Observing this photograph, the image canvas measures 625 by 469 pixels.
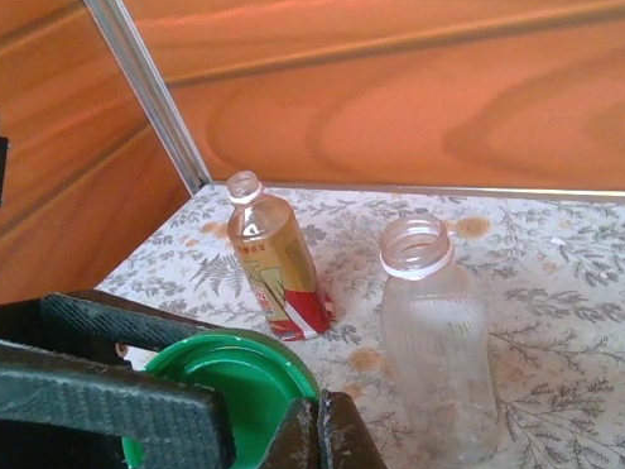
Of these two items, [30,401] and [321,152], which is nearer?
[30,401]

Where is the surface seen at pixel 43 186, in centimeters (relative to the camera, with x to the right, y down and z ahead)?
(-40.4, -7.2, 73.2)

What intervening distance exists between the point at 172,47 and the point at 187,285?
0.39 m

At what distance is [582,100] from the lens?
1.743 feet

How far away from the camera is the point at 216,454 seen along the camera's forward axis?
3.13 inches

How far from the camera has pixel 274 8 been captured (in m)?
0.66

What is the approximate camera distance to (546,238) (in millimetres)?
517

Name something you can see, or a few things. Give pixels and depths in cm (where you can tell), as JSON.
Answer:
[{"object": "brown bottle", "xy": [274, 269], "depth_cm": 45.3}, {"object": "ribbed clear bottle", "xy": [434, 339]}]

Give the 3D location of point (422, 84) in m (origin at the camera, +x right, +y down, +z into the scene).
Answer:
(0.136, -0.185, 0.616)

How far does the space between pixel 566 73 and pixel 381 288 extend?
298 millimetres

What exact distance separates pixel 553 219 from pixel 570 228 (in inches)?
0.91

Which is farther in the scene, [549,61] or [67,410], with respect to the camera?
[549,61]

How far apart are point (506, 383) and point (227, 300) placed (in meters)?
0.34

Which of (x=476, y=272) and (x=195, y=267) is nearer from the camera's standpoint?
(x=476, y=272)

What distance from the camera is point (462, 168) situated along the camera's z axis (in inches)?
25.89

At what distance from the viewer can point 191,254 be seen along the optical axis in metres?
0.72

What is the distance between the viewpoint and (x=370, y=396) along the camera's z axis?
1.409 feet

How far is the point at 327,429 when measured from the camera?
0.246 ft
